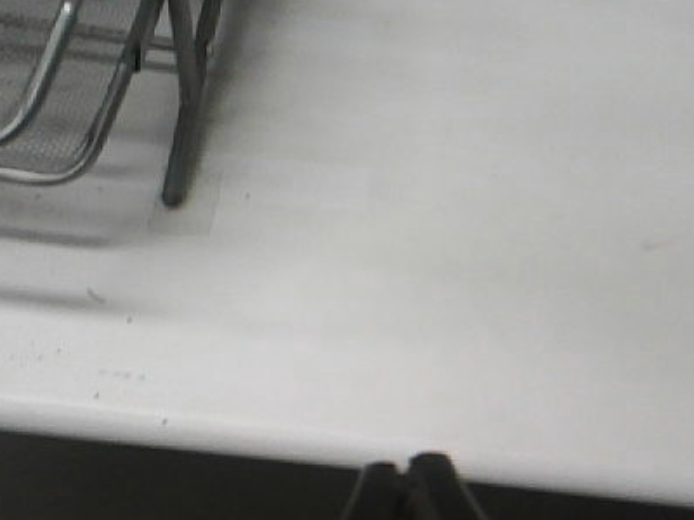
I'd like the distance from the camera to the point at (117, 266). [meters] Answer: 0.415m from the camera.
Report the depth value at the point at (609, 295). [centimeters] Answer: Depth: 41.2cm.
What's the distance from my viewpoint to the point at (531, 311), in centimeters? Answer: I'd estimate 40.6cm.
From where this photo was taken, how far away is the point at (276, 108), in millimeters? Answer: The camera is 472mm from the point at (276, 108).
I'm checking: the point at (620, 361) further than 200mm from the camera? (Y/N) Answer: Y
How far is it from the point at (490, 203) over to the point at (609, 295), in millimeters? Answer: Best guess: 77mm.
